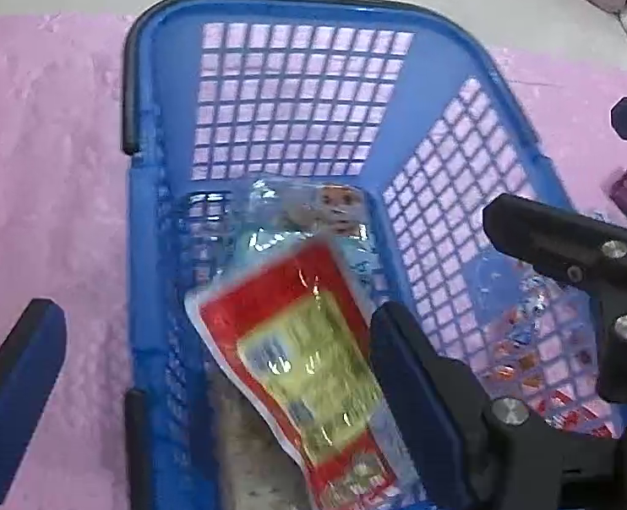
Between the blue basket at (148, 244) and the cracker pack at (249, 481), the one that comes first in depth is the blue basket.
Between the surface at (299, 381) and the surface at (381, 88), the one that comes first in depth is the surface at (299, 381).
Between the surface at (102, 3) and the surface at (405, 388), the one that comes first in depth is the surface at (405, 388).
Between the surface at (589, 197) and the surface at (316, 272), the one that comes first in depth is the surface at (316, 272).
